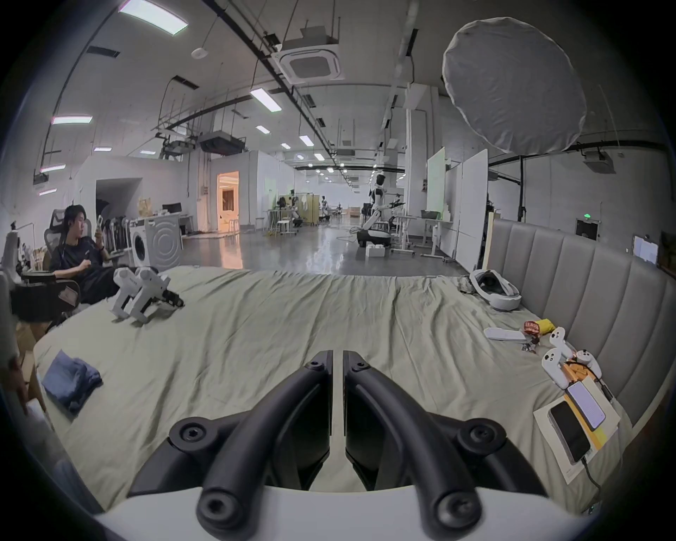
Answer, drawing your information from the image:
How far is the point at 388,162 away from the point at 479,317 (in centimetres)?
716.5

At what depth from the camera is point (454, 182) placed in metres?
3.073

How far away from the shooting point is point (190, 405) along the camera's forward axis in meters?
0.249

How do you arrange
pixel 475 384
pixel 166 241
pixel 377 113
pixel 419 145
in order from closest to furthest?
pixel 475 384
pixel 166 241
pixel 419 145
pixel 377 113

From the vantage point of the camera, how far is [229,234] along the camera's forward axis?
585.4 centimetres

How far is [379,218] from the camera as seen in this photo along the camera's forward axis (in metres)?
4.125

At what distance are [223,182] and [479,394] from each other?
8.285 m

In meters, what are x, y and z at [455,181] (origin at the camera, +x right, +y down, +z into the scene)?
(2.133, -1.620, 2.999)

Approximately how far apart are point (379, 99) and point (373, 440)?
7207mm

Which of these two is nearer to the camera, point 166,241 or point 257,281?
point 257,281

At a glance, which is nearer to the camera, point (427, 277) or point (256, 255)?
point (427, 277)

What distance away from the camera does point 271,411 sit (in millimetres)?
55

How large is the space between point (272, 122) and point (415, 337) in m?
7.724

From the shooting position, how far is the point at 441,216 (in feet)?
10.825

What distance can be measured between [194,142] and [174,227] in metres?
5.628

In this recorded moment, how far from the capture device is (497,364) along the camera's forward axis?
360 mm

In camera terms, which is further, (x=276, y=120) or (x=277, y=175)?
(x=277, y=175)

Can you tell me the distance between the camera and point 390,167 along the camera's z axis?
6.394 metres

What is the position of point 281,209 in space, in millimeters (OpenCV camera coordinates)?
(-1812, -1956, 6054)

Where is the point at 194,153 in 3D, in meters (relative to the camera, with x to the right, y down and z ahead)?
(-5.075, -4.176, 5.091)

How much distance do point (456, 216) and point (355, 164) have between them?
488.7 centimetres

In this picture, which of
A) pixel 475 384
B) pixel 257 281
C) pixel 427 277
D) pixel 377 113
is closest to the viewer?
pixel 475 384

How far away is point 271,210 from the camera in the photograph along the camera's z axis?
19.845 ft
